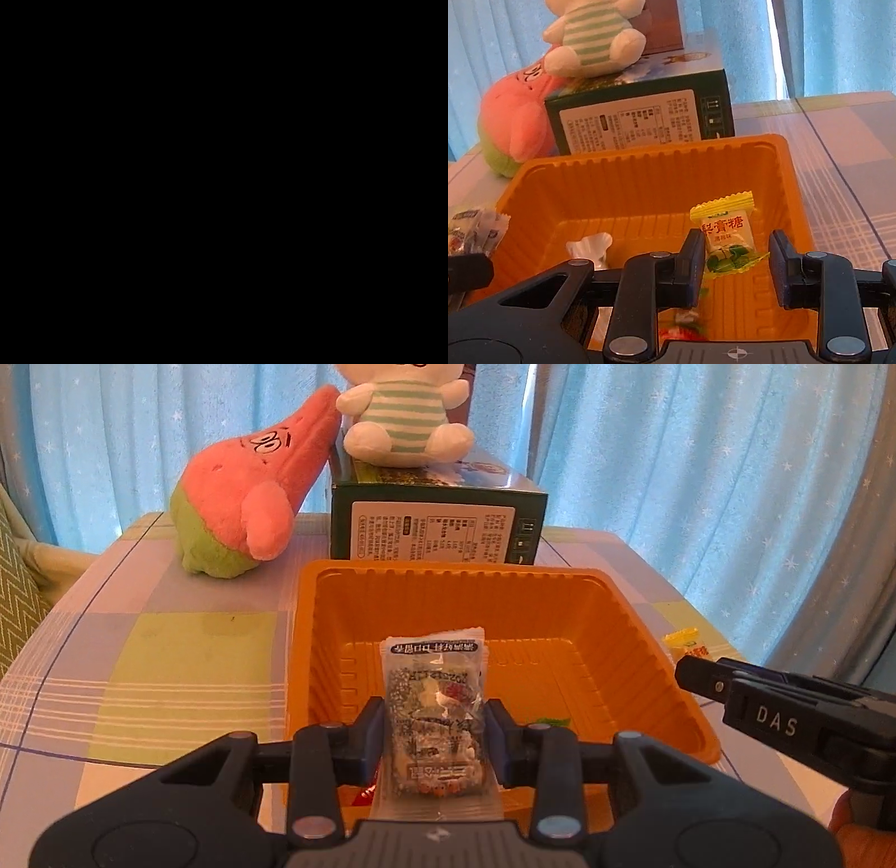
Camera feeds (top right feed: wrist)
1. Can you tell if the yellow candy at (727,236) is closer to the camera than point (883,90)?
Yes.
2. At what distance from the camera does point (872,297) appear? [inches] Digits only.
3.1
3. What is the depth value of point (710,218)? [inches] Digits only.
6.2
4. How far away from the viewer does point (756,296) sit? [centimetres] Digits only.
27.5
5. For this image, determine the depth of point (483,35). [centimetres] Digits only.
87.6
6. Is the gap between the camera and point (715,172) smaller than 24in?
Yes.
